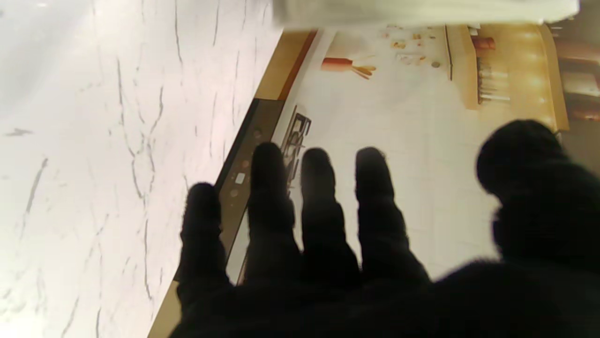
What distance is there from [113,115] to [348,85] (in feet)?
2.055

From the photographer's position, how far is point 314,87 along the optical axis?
29.20 inches

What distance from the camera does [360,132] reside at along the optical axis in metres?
0.683

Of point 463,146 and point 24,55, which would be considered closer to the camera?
point 24,55

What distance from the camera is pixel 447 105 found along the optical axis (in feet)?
2.229

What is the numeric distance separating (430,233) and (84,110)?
64.1 centimetres

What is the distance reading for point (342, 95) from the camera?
72.6 cm

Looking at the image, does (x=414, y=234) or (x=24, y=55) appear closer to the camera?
(x=24, y=55)

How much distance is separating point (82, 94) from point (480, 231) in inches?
29.12

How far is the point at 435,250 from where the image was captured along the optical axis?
56.0 centimetres

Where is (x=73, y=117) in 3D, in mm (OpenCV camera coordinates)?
(-176, -41, 204)

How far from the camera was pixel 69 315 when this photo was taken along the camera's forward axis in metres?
0.237

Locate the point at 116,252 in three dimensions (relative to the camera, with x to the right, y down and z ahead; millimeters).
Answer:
(-197, 95, 285)

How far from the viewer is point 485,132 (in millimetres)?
636

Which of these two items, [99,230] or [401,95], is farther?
[401,95]

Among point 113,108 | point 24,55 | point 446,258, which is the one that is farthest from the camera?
point 446,258

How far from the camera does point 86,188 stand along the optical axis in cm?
23.0

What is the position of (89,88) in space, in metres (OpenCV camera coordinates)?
(-0.170, -0.067, 0.212)

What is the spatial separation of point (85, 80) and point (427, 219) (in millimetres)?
648

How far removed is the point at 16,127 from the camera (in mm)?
164

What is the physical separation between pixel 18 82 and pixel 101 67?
69 mm

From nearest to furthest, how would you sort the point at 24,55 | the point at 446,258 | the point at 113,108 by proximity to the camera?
the point at 24,55
the point at 113,108
the point at 446,258
